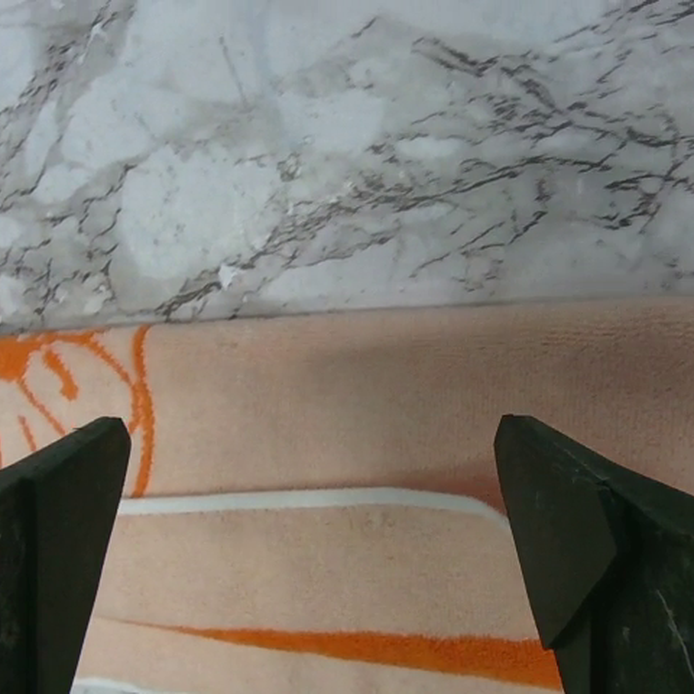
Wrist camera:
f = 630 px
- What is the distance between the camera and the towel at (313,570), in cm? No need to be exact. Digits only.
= 22
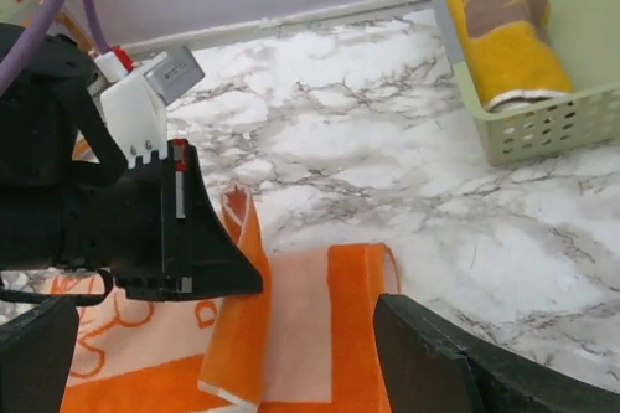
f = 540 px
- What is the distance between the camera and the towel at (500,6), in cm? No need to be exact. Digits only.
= 45
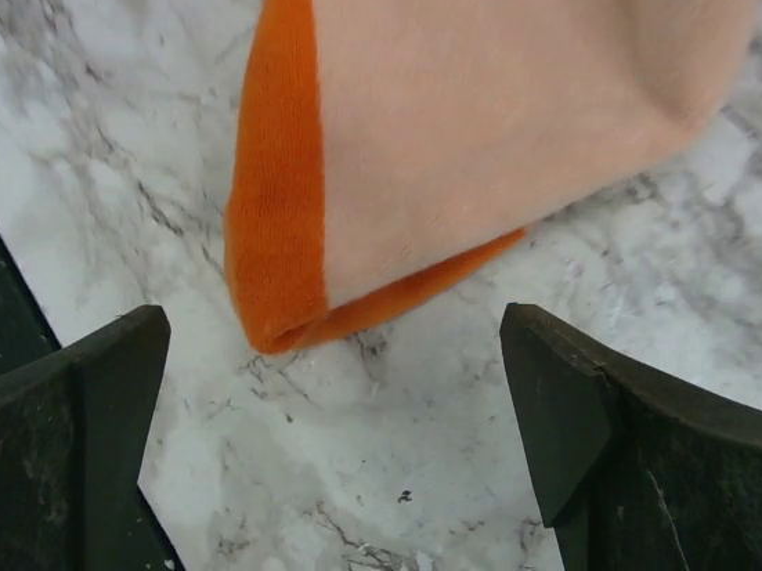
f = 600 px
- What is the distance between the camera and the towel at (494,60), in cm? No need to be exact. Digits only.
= 22
